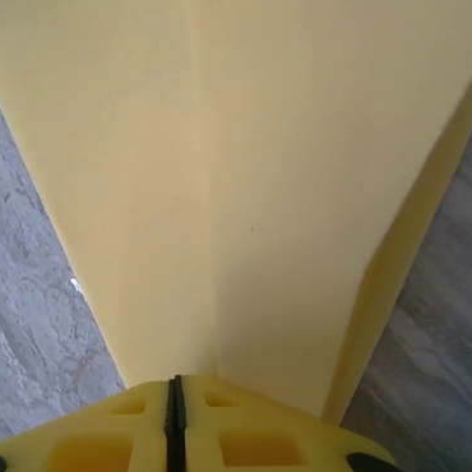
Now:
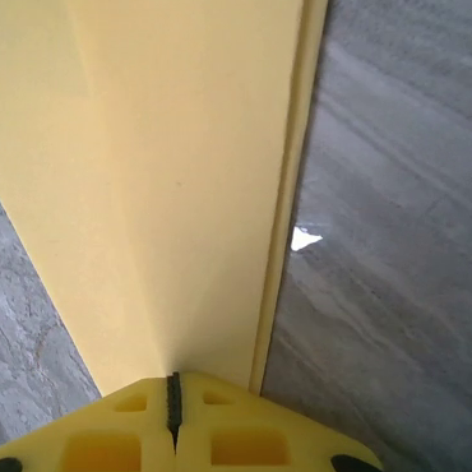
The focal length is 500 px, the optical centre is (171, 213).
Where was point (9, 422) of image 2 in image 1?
hidden
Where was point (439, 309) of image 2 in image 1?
out of view
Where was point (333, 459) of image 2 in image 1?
on the gripper
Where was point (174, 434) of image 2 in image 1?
on the gripper
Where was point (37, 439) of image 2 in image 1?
on the gripper
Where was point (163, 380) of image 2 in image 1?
on the gripper
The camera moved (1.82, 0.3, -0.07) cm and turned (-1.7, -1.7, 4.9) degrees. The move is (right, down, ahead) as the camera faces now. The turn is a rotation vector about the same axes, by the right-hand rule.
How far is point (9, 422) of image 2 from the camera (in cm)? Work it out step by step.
Match in image 1: hidden, so can't triangulate
Depth ~ 15.3 cm
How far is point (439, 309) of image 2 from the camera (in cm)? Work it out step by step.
Match in image 1: out of view, so can't triangulate
Depth ~ 6.0 cm
